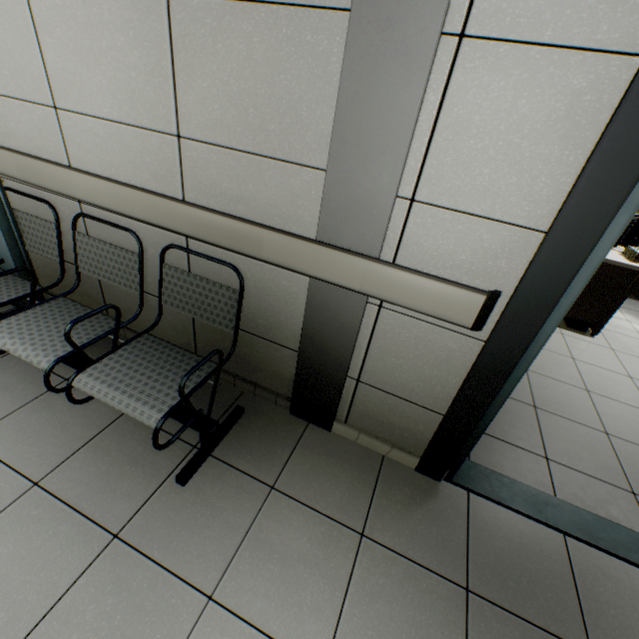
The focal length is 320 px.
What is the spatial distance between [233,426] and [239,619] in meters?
0.90

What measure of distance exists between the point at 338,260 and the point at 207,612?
1.51m

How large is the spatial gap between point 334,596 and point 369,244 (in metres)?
1.49

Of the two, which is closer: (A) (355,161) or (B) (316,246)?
(A) (355,161)

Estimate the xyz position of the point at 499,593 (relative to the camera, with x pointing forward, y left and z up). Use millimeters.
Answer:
(1445, -815, -1240)

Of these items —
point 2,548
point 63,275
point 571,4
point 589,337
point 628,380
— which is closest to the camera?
point 571,4

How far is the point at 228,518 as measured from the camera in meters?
1.53

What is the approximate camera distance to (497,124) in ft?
3.41

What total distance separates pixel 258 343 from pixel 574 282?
1545 millimetres

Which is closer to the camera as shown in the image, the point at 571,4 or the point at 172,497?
the point at 571,4

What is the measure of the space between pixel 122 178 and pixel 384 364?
5.72ft

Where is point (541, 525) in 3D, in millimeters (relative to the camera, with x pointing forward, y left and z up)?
(1734, -1206, -1119)

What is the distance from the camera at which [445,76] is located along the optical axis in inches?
40.7

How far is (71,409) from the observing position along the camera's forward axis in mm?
1873

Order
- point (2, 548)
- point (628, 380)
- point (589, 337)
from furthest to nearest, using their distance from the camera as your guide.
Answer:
point (589, 337), point (628, 380), point (2, 548)

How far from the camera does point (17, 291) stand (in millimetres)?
1965

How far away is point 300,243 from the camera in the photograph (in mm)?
1456

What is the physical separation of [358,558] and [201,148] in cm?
203

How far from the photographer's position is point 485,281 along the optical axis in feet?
4.19

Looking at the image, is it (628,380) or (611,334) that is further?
(611,334)

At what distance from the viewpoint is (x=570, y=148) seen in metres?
1.00

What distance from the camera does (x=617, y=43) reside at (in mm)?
865

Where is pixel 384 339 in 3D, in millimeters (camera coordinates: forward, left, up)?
(1586, -325, -102)
